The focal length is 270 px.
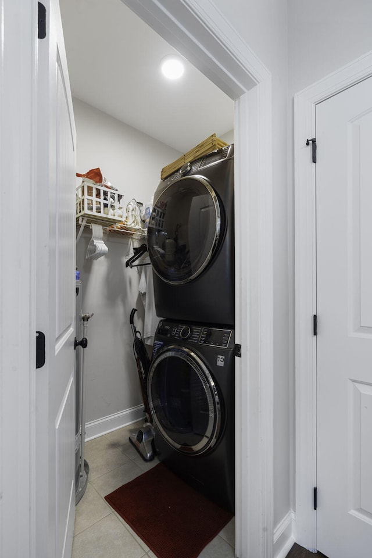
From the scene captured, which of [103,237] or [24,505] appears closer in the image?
[24,505]

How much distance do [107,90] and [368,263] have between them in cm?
218

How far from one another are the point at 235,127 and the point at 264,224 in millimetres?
470

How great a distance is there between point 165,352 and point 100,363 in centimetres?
87

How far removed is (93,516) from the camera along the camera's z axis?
140cm

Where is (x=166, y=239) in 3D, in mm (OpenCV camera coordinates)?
(-123, -251, 1689)

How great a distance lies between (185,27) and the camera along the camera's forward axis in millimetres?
857

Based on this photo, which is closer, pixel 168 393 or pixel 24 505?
pixel 24 505

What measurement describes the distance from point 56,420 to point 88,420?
1.59m

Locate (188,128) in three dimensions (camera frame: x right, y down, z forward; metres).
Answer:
(0.02, -1.44, 2.56)

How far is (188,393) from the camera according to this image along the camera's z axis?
1.53m

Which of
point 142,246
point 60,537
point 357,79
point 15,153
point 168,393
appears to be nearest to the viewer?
point 15,153

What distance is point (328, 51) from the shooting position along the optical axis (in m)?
1.21

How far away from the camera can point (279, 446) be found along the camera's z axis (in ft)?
3.98

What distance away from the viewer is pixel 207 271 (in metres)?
1.46

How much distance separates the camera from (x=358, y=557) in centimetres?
108

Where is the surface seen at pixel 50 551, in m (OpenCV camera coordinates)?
(-0.34, 0.68, 0.67)

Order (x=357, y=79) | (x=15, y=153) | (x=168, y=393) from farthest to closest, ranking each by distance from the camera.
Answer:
(x=168, y=393)
(x=357, y=79)
(x=15, y=153)

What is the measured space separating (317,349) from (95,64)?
88.6 inches

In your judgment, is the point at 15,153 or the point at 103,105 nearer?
the point at 15,153

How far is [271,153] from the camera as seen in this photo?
1185 millimetres

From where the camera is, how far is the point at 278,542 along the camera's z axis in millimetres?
1161

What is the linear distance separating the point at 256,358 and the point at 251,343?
0.06 metres
